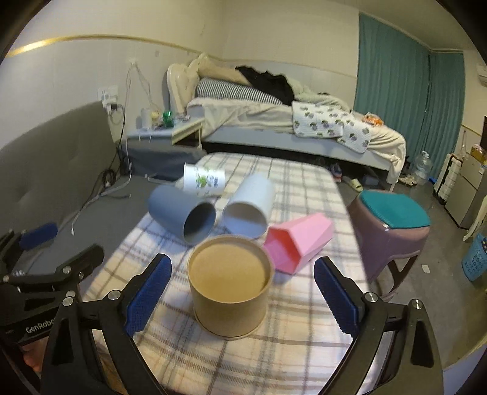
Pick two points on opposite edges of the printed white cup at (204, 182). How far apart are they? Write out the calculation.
True size ≈ 8.7 cm
Endpoints: (181, 178), (225, 186)
Size in the image = √((225 − 181)² + (186 − 178)²) = 45 px
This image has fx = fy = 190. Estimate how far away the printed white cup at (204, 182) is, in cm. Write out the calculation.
Distance = focal length × true size ÷ size in the image = 190 × 8.7 ÷ 45 = 36.7 cm
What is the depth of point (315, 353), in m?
0.146
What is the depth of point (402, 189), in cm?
157.8
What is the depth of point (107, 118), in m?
0.715
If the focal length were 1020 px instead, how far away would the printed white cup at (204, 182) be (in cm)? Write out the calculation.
Distance = focal length × true size ÷ size in the image = 1020 × 8.7 ÷ 45 = 197.2 cm
